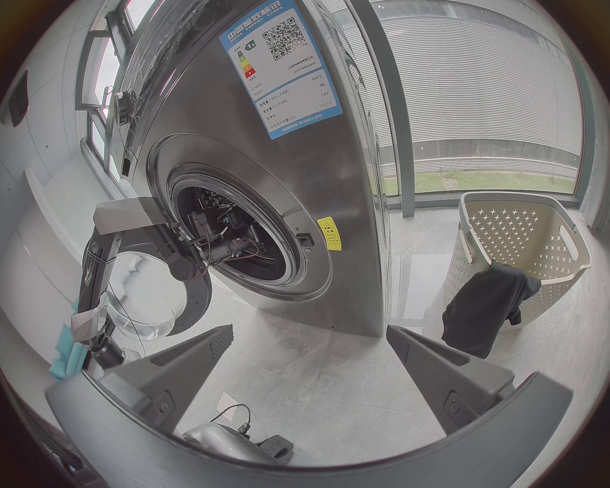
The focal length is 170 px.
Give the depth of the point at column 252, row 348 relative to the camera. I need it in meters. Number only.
0.615
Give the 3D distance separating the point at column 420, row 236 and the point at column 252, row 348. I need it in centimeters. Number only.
90.9
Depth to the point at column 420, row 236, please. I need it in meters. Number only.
0.690
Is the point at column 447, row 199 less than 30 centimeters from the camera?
No
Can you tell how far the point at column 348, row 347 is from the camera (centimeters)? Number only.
49.5
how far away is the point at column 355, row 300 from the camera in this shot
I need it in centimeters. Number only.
30.8
